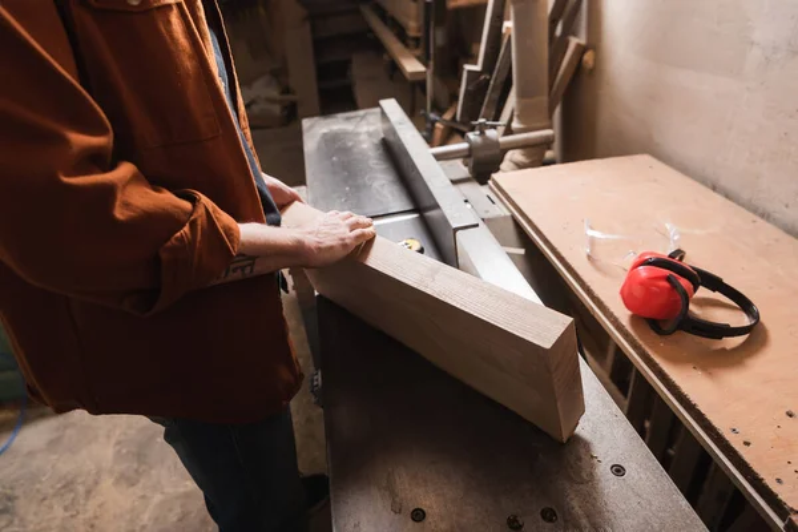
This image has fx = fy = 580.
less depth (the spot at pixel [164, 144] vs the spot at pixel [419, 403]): spot at pixel [164, 144]
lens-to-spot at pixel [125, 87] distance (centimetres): 53.8
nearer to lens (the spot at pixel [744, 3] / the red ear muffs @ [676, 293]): red ear muffs @ [676, 293]
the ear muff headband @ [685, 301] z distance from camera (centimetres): 79.7
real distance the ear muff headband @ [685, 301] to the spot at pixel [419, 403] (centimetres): 39.5
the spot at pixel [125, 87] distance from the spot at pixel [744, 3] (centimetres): 111.4
